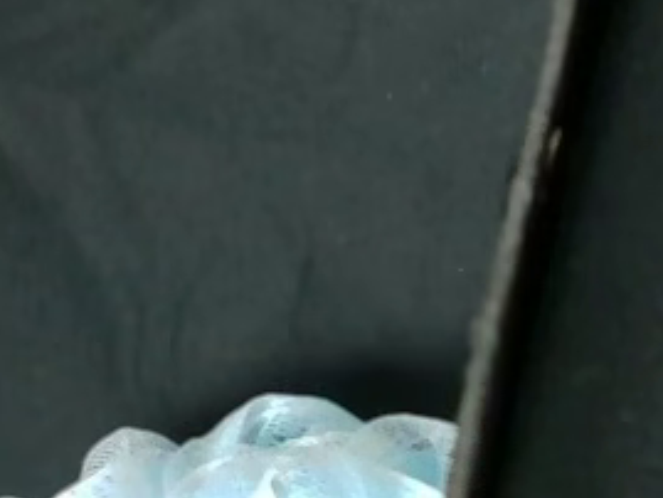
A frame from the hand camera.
The surface at <223, 400> and the surface at <375, 292> are 42 mm apart.
The z-distance from the camera to the surface at <375, 292> is 340 mm.
The surface at <353, 368> has a depth from the camera of 337 mm.
